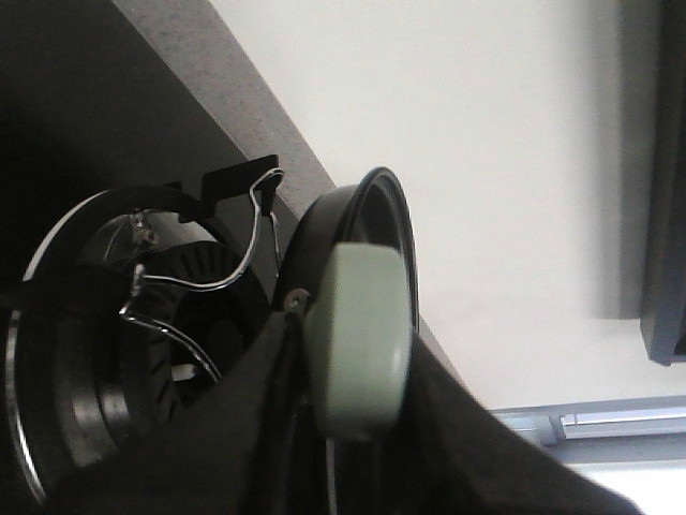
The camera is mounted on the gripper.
Estimate the distance between the camera and the point at [374, 73]. Answer in a sentence.
The z-distance from the camera to the point at [374, 73] is 43.4cm.
Quick one: depth of the point at [381, 19]? Answer in a sentence.
From where the picture was taken, the point at [381, 19] is about 39.4cm away.
What depth does the camera see the point at [594, 276] at? Answer in a sentence.
The image puts the point at [594, 276] at a depth of 69.0cm.
Compute the depth of the point at [218, 290] in camera coordinates. Answer in a sentence.
The distance from the camera to the point at [218, 290] is 27.1cm.
Can you see whether the point at [29, 378] or the point at [192, 462] is farther from the camera? Answer in a sentence.
Between the point at [29, 378] and the point at [192, 462], the greater distance from the camera belongs to the point at [29, 378].
